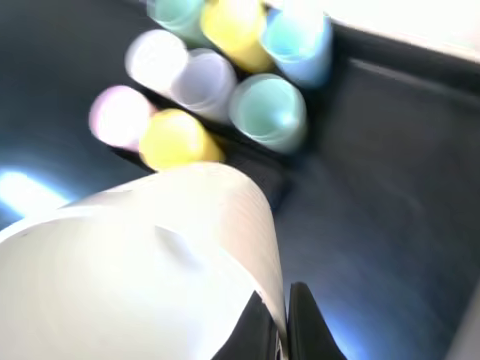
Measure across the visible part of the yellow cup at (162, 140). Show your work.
True span ≈ 8.1 cm
Opposite edges: (139, 144), (207, 133)
Span in pixels = sqrt((207 - 139)^2 + (144 - 133)^2) = 69 px
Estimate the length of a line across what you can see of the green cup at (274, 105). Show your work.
True span ≈ 7.4 cm
Opposite edges: (255, 140), (287, 82)
Span in pixels = sqrt((287 - 255)^2 + (140 - 82)^2) = 66 px
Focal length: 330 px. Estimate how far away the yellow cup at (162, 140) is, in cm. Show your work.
Distance = focal length * true span / span in pixels = 330 * 8.1 / 69 = 38.7 cm
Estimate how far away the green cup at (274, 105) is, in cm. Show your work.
Distance = focal length * true span / span in pixels = 330 * 7.4 / 66 = 37.0 cm
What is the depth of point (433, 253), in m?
0.365
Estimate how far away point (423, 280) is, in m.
0.362
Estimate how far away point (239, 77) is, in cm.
39.7
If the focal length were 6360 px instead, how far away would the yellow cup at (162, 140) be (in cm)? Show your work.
Distance = focal length * true span / span in pixels = 6360 * 8.1 / 69 = 746.6 cm
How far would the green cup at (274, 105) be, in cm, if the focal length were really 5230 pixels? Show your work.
Distance = focal length * true span / span in pixels = 5230 * 7.4 / 66 = 586.4 cm
